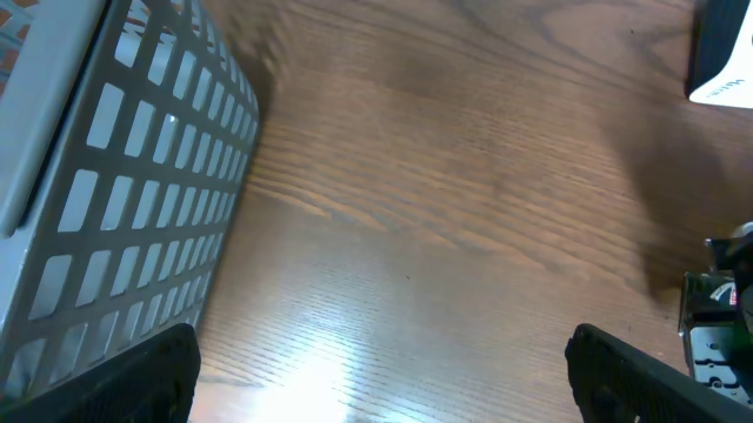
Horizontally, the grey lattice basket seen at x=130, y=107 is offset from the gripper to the left.
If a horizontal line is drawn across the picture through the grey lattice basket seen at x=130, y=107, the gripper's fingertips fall below it.
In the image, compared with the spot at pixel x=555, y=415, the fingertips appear higher.
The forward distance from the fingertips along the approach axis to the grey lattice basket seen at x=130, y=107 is 10.3 cm.
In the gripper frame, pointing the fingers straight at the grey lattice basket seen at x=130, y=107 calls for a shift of 11.1 cm left and 4.0 cm up.
